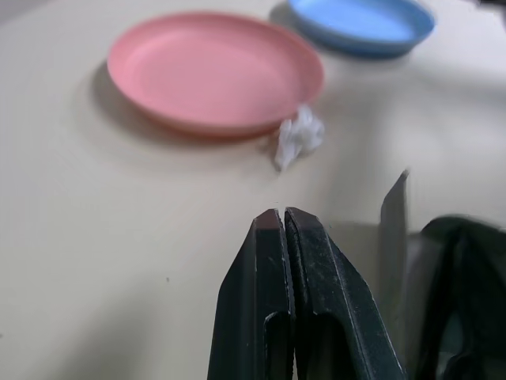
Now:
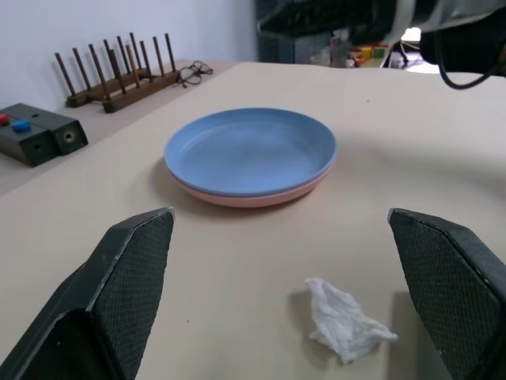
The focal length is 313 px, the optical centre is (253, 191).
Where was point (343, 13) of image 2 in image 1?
out of view
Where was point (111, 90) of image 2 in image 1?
out of view
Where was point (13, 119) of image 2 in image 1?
out of view
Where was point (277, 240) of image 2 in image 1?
[254, 173]
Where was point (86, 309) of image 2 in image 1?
on the gripper
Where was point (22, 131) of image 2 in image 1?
out of view
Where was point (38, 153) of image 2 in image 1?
out of view
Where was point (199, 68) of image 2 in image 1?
out of view
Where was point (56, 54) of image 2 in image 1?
out of view
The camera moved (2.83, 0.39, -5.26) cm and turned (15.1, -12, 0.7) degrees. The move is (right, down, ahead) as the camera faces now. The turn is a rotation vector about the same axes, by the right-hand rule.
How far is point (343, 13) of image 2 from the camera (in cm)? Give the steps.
Match in image 1: out of view, so can't triangulate
Estimated depth ~ 23.2 cm
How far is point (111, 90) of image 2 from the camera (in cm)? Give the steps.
Match in image 1: out of view, so can't triangulate
Estimated depth ~ 64.9 cm
